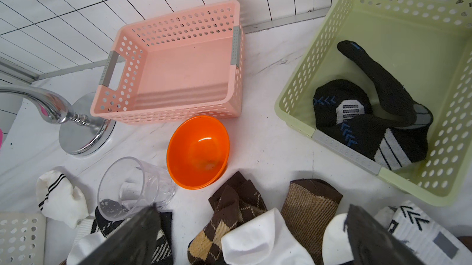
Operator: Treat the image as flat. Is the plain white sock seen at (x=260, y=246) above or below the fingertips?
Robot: below
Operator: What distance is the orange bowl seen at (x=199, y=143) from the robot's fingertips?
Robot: 281 mm
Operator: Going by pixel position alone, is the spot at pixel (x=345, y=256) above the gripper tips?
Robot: no
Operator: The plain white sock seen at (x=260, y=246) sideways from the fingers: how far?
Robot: 10 mm to the right
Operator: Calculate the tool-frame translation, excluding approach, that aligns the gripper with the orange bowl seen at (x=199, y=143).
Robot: 97 mm to the left / 131 mm down
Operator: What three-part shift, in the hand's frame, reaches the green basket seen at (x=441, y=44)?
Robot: 315 mm to the right / 25 mm up / 278 mm forward
